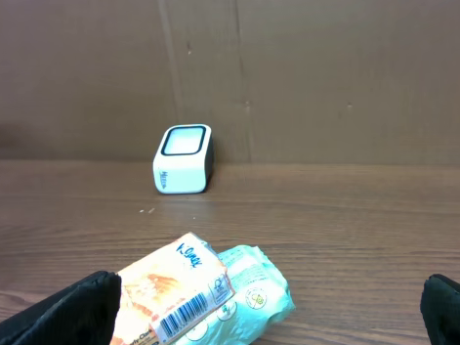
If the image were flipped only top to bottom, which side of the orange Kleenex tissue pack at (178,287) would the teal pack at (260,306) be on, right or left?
right
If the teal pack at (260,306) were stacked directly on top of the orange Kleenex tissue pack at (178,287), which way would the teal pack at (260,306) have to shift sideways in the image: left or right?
left
